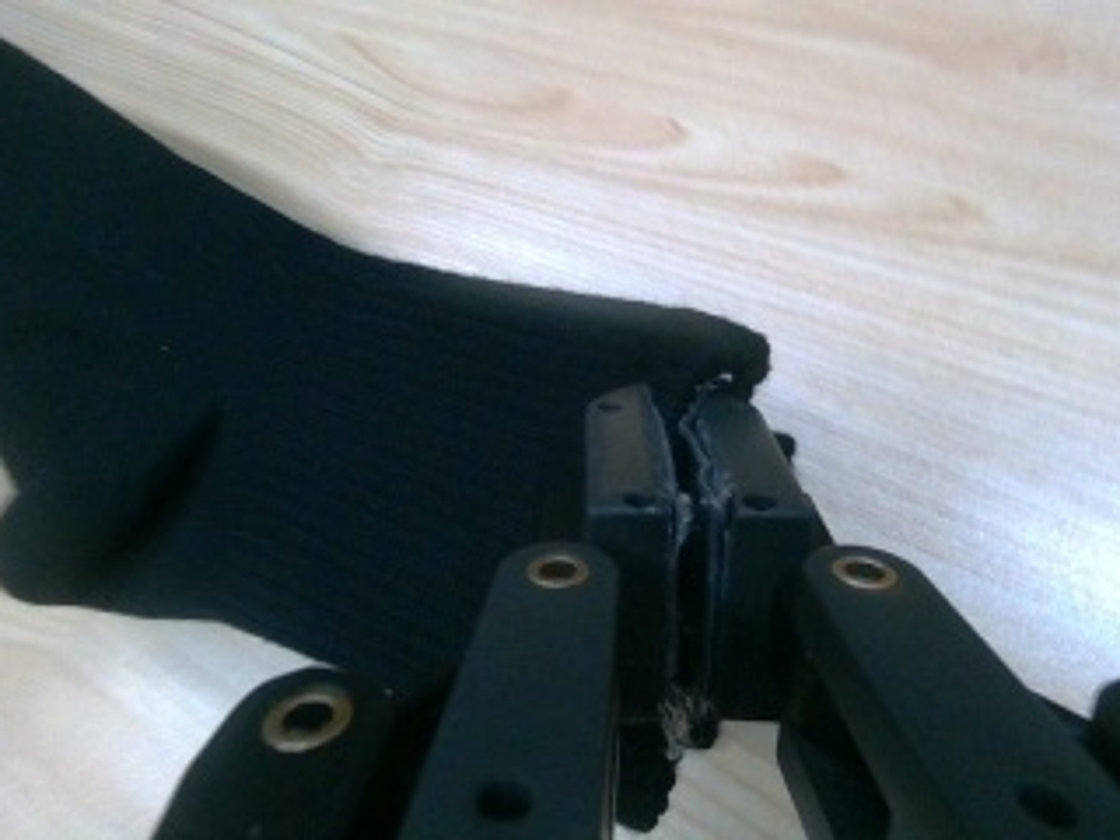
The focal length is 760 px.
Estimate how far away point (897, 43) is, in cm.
23.1
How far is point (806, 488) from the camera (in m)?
0.180
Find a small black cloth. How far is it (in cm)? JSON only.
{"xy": [274, 411], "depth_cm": 19.9}
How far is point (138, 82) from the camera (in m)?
0.293
